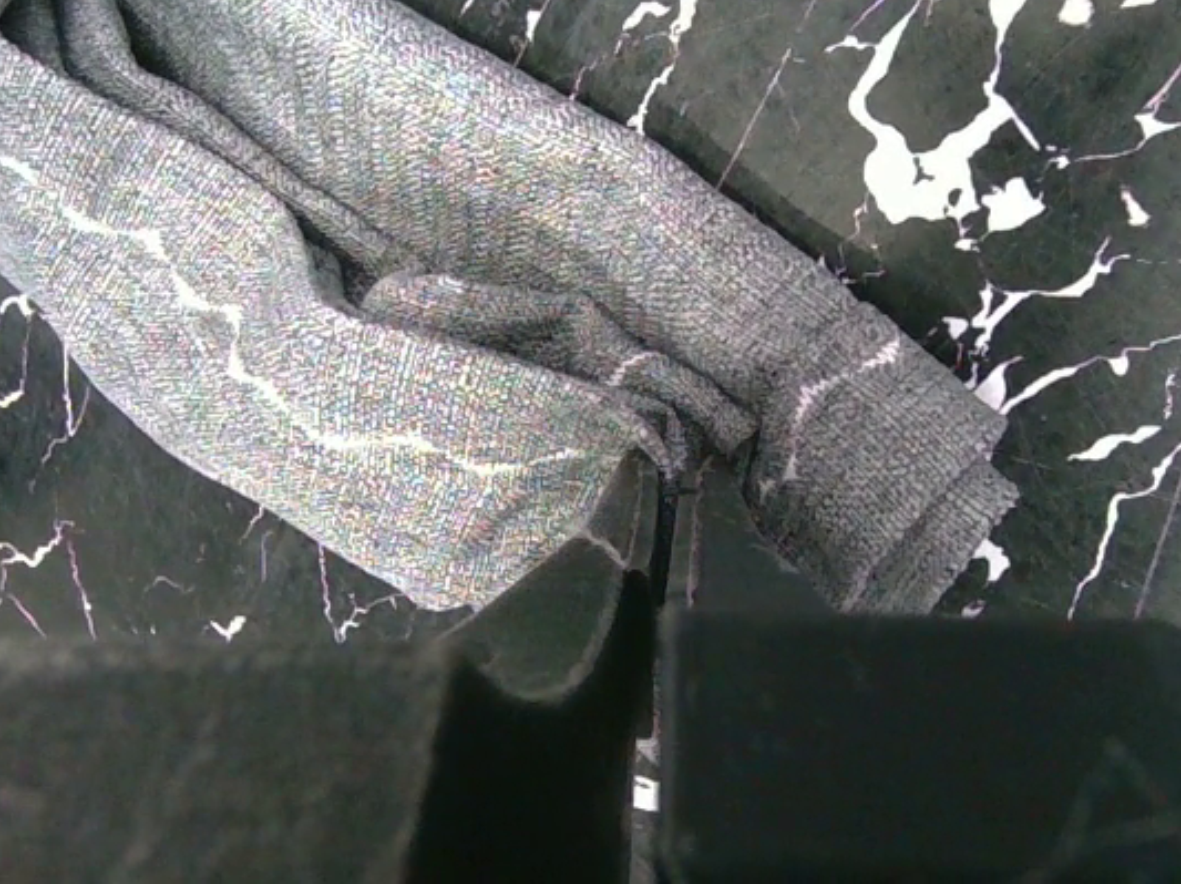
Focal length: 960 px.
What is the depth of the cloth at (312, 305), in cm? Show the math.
Real span ≈ 8.5 cm
Opposite edges: (211, 476), (469, 44)
Span in the image = √((469 - 211)² + (476 - 44)²) = 503 px
Distance = focal length × real span / span in the image = 960 × 8.5 / 503 = 16.2 cm
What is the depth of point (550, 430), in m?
0.14
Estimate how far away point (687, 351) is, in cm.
14.6
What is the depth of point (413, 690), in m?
0.03
